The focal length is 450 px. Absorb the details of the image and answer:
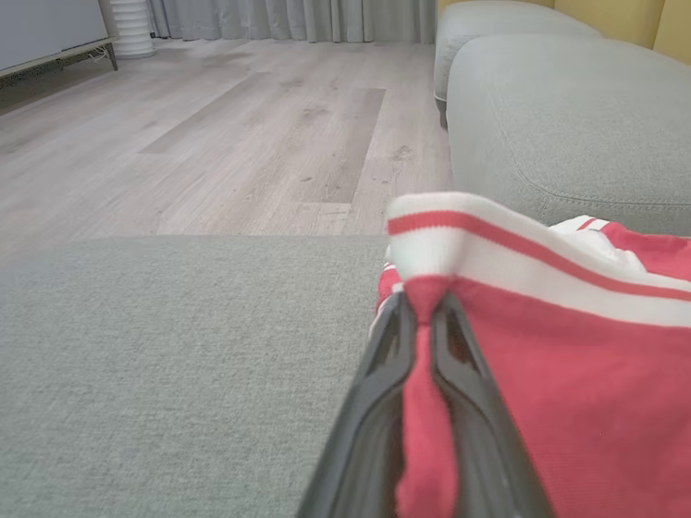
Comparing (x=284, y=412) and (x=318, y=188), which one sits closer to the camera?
(x=284, y=412)

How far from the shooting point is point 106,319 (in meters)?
0.270

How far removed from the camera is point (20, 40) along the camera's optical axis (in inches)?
78.31

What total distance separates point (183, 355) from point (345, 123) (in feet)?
5.232

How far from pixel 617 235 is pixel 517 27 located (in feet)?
4.623

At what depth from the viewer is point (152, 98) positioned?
2099 mm

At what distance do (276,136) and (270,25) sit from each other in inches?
85.10

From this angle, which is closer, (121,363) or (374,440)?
(374,440)

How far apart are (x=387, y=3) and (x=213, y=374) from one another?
350.0 cm

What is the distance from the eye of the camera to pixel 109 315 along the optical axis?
27.3 centimetres

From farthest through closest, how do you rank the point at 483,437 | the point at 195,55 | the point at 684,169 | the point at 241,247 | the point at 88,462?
1. the point at 195,55
2. the point at 684,169
3. the point at 241,247
4. the point at 88,462
5. the point at 483,437

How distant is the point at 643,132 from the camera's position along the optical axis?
513mm

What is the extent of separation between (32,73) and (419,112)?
2.031 m

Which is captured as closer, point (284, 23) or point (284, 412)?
point (284, 412)

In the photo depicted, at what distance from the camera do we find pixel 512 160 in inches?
21.57

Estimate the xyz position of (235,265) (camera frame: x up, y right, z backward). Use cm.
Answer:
(-0.4, -7.1, -31.3)

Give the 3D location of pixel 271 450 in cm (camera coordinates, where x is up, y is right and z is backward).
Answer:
(-7.4, -2.8, -17.8)

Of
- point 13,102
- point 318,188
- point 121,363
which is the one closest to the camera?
point 121,363

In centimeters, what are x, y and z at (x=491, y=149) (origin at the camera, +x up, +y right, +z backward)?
(15.7, 20.7, -62.4)

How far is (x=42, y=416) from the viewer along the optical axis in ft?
0.691

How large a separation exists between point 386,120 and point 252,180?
0.674 m

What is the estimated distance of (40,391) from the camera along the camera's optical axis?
22.5 centimetres

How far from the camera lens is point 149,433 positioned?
0.194 meters
